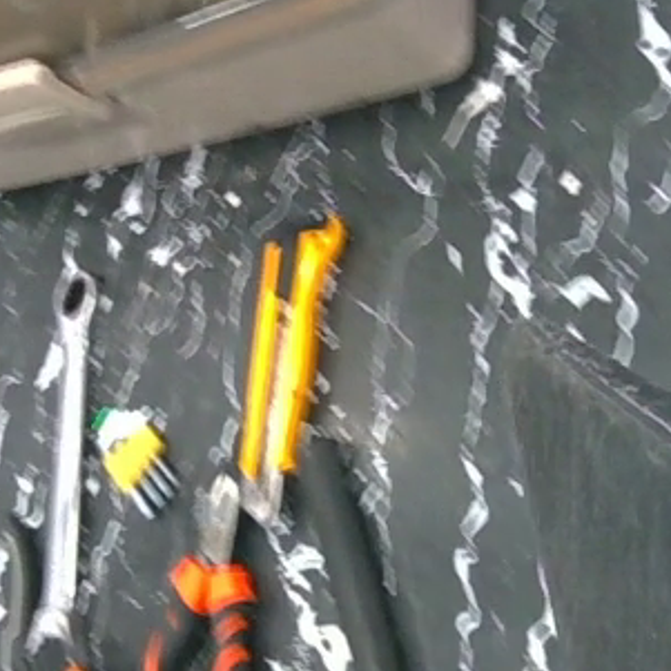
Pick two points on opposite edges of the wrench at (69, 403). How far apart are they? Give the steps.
Actual span ≈ 20.3 cm
Endpoints: (50, 640), (80, 273)
Span in pixels = sqrt((80 - 50)^2 + (640 - 273)^2) = 368 px
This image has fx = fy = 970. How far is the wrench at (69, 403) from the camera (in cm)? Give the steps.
Distance = focal length * actual span / span in pixels = 970 * 20.3 / 368 = 53.5 cm
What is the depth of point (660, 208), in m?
0.381
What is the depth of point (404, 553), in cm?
40.2
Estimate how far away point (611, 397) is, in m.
0.106
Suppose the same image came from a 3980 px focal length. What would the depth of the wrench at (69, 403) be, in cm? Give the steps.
Distance = focal length * actual span / span in pixels = 3980 * 20.3 / 368 = 219.5 cm
